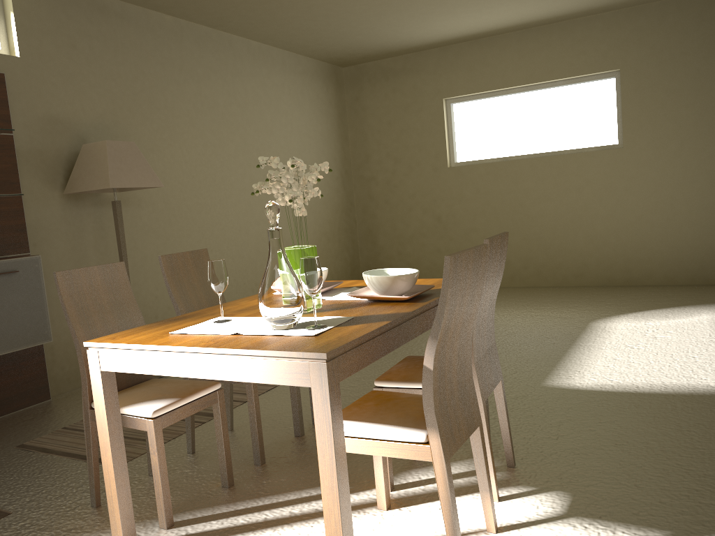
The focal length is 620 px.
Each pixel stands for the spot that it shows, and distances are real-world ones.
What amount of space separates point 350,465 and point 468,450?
554 millimetres

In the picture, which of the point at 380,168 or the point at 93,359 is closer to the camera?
the point at 93,359

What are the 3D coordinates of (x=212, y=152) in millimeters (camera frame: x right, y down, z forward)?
(-1397, -1115, 5972)

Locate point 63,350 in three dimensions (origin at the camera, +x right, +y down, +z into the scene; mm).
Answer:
(-2146, 603, 4515)

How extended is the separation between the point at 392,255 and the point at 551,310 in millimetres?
2758

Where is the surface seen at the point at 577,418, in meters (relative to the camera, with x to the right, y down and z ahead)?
(1.13, 0.77, 3.16)

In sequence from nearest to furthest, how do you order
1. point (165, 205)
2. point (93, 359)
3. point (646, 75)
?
point (93, 359) < point (165, 205) < point (646, 75)

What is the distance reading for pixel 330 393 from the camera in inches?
67.5

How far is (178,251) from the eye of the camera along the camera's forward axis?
18.2ft

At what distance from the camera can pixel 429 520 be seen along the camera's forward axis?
2290mm

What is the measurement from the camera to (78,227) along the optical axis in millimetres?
4653

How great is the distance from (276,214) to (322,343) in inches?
18.7

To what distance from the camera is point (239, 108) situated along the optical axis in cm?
635

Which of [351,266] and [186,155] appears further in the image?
[351,266]

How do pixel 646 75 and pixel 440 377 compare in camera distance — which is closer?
pixel 440 377

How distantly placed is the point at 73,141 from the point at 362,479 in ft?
11.3

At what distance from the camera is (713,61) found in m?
6.27

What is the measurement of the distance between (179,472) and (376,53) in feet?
19.7

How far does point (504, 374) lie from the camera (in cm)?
403

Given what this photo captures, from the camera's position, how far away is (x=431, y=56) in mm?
7656

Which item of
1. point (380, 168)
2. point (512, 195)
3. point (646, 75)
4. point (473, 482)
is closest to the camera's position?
point (473, 482)

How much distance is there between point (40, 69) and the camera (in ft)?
14.5

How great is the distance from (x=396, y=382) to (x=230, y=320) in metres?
0.70
